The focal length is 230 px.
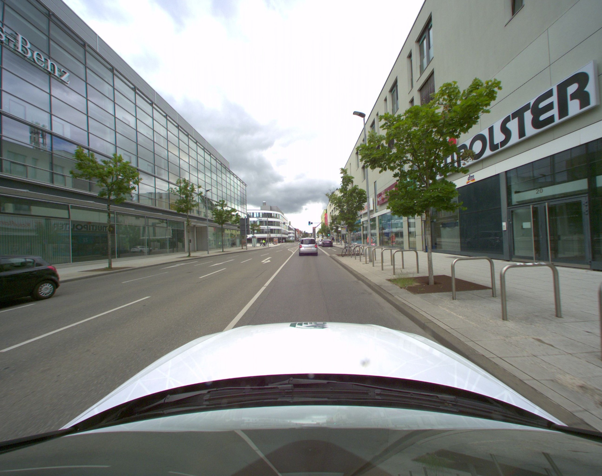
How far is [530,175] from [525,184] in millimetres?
411

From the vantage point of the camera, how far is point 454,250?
506 inches

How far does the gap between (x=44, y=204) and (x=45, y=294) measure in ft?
40.2

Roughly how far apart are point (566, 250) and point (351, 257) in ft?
32.2

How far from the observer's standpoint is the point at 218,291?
672 cm

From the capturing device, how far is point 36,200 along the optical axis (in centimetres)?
1378

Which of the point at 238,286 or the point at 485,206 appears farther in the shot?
the point at 485,206

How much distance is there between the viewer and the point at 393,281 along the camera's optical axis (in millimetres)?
6745

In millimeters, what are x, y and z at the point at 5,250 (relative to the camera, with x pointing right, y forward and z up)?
(-16515, 12407, -733)

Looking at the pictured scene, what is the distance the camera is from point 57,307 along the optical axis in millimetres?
6058

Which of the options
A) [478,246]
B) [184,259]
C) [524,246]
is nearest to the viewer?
[524,246]

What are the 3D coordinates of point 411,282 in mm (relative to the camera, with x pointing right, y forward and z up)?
(3002, 6369, -1276)

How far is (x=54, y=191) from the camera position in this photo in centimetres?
1478

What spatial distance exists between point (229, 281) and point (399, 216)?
20.6 ft

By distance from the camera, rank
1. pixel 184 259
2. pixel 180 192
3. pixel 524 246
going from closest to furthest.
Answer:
1. pixel 524 246
2. pixel 184 259
3. pixel 180 192

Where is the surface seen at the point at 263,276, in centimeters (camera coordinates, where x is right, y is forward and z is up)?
(-166, 906, -159)

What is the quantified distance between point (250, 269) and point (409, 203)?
26.2 ft

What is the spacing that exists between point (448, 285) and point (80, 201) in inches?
819

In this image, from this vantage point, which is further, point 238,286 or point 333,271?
point 333,271

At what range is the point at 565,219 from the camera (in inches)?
370

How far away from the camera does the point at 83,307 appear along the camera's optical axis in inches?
225

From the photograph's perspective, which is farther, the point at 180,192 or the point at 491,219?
the point at 180,192

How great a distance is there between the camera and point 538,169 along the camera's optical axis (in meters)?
9.42
